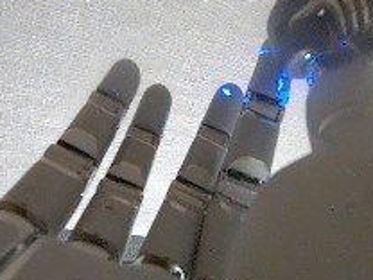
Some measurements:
Operator: Please report the distance between the lens and point 2,160. Give it in m. A rough figure will do.
Robot: 0.56 m.
Operator: what depth is point 228,60 at
Give it in m. A rough figure will do.
Robot: 0.54 m.
Operator: Distance of point 216,47 from the lens in m? A rough figure will do.
Robot: 0.52 m.
Operator: Depth to point 115,17, please. Give it in m. A rough figure will do.
Robot: 0.46 m.
